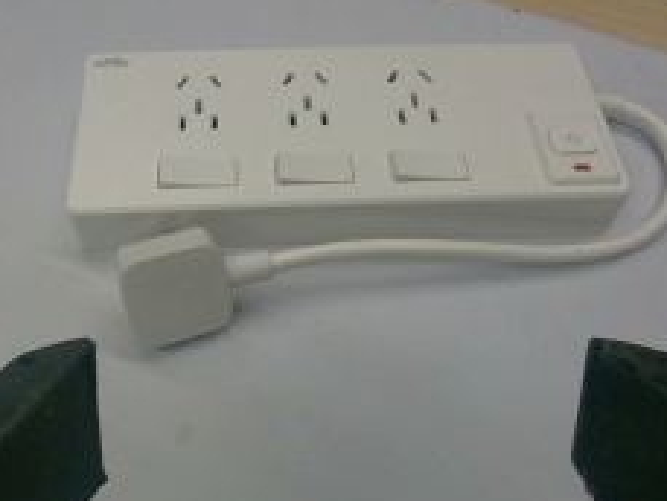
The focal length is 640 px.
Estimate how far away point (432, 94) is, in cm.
25.9
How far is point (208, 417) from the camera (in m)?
0.219
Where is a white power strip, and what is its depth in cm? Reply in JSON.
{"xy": [348, 138], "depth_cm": 24.8}
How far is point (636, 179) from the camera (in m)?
0.270
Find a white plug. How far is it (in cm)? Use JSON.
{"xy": [173, 286], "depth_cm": 21.3}
